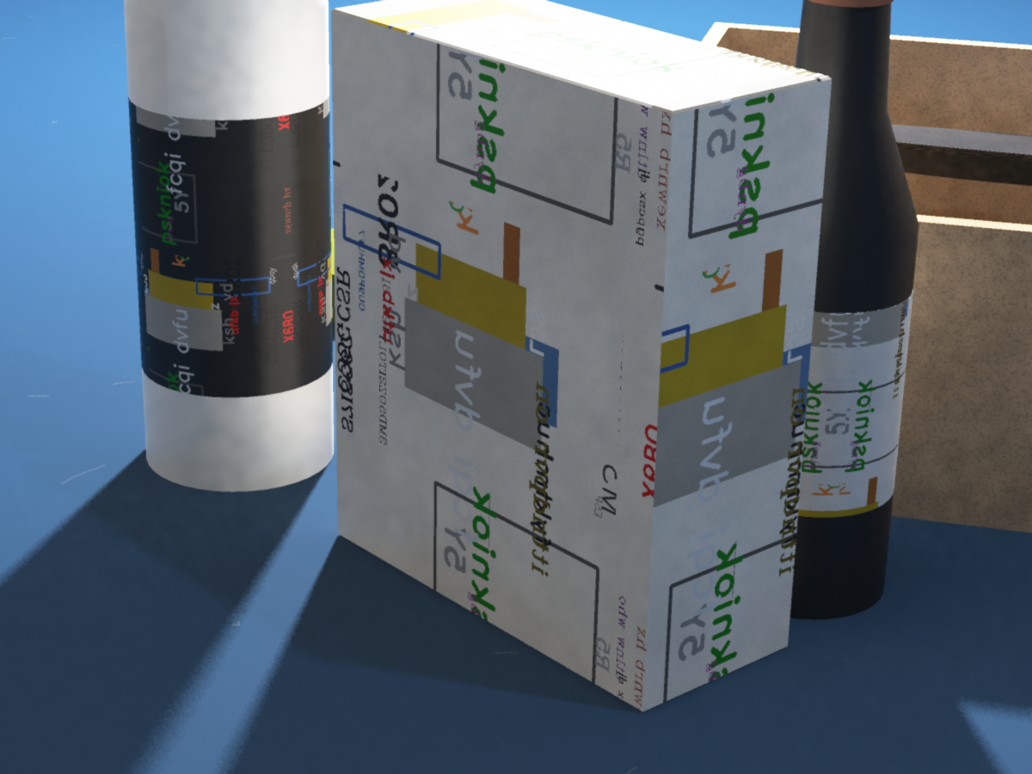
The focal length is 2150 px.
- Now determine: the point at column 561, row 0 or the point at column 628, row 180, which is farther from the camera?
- the point at column 561, row 0
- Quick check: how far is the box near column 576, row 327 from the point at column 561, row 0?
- about 1.048 m
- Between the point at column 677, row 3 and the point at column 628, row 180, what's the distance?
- about 1.074 m
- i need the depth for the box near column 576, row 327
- about 0.676 m
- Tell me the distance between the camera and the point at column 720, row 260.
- about 0.654 m
